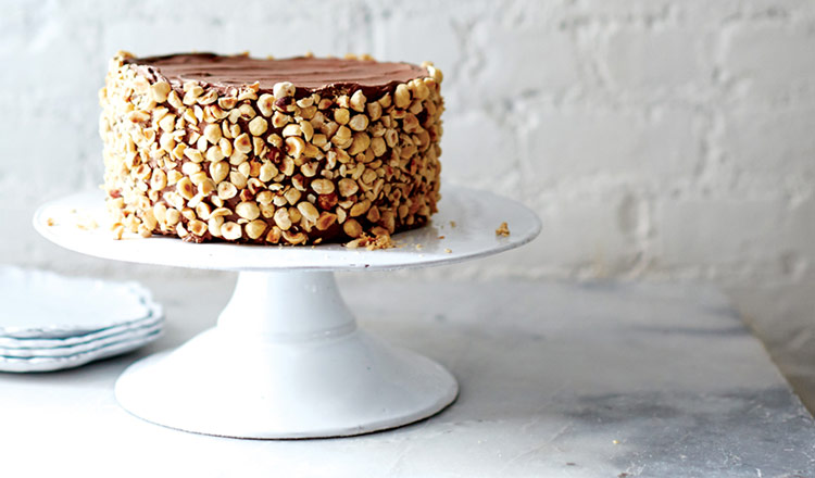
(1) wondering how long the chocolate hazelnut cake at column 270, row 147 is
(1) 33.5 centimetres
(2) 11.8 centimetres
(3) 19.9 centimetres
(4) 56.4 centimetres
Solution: (3) 19.9 centimetres
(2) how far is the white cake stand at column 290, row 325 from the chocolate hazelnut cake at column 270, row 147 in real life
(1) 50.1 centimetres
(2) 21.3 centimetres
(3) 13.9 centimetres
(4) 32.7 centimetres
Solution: (3) 13.9 centimetres
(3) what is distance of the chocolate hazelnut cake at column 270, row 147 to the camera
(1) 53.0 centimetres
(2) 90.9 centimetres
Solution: (2) 90.9 centimetres
